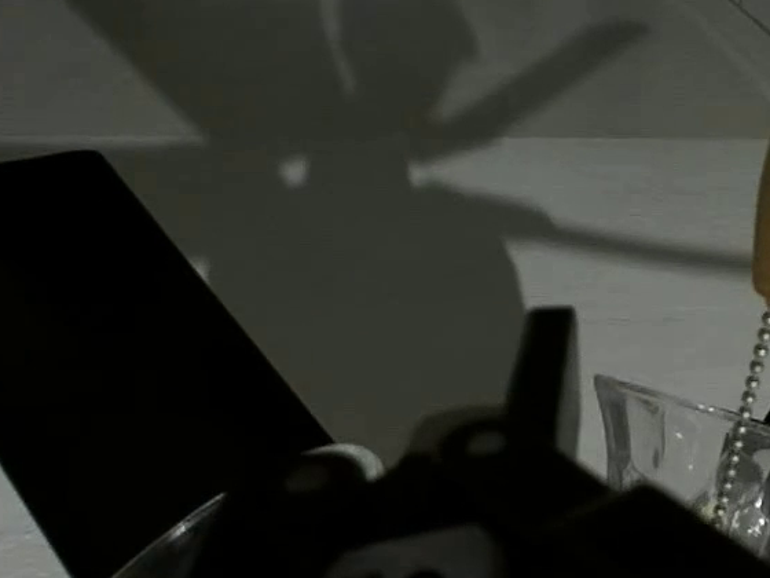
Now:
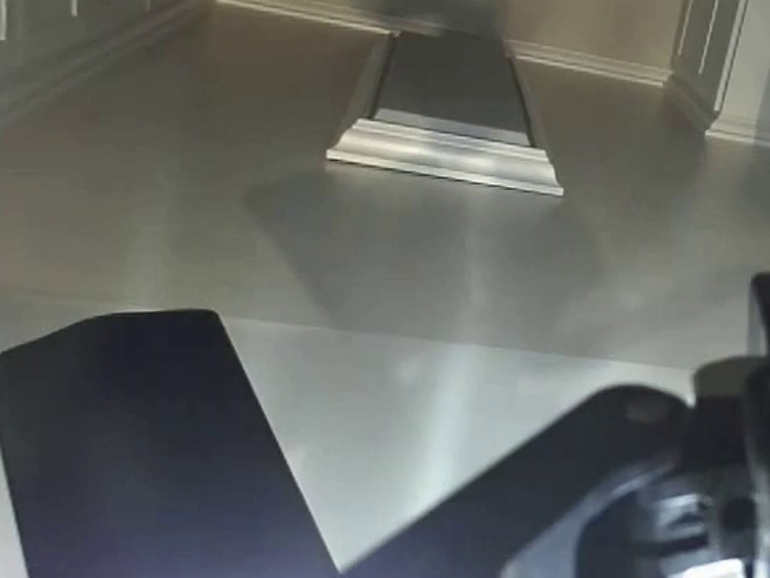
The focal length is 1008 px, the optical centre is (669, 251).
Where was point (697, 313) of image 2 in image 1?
[578, 77]
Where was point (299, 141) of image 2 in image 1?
out of view
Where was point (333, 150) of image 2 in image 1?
out of view
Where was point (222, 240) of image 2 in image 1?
[55, 50]
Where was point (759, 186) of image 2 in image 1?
out of view
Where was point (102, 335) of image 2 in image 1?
out of view
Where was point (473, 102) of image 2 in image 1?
out of view
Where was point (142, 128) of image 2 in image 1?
out of view
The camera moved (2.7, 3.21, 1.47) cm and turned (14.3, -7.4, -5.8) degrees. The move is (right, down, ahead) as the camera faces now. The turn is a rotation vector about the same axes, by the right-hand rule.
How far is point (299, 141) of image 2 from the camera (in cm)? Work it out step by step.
Match in image 1: out of view, so can't triangulate
Depth ≈ 228.5 cm
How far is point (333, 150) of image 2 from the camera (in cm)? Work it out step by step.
Match in image 1: out of view, so can't triangulate
Depth ≈ 216.1 cm
